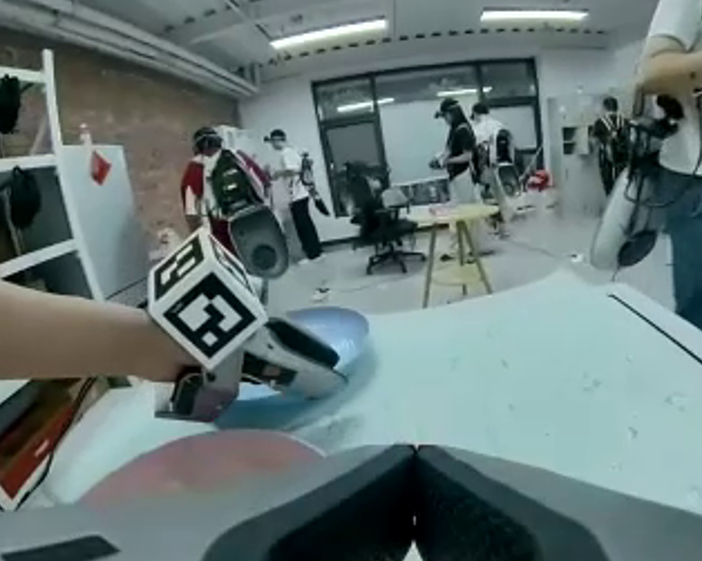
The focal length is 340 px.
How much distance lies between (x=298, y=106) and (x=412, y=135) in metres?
1.800

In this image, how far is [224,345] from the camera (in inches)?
10.01

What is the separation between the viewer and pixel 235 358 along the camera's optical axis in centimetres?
27.7

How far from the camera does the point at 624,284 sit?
1.531ft

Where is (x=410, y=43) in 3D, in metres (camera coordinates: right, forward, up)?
(0.750, 4.343, 3.473)

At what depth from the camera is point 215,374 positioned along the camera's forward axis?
27.3 centimetres

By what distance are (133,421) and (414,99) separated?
17.580ft

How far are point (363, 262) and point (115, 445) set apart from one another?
12.169ft

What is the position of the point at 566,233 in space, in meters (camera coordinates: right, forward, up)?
(2.551, 3.524, 0.576)

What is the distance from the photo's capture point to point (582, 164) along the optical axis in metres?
4.040

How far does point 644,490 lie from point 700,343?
246 millimetres

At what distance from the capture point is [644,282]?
1.995 m

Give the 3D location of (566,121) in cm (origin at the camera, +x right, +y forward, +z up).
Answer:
(295.2, 391.6, 227.9)

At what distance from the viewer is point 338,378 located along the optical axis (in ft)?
1.116

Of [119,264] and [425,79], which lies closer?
[119,264]

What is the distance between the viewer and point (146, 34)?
2.402 m

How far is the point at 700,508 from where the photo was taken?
0.131 m

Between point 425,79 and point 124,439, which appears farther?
point 425,79

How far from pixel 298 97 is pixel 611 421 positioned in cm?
559.1

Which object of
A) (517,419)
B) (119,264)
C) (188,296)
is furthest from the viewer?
(119,264)

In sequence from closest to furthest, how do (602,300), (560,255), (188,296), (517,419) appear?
1. (188,296)
2. (517,419)
3. (602,300)
4. (560,255)

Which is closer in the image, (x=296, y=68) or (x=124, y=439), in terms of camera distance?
(x=124, y=439)

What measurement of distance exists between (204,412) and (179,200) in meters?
3.806
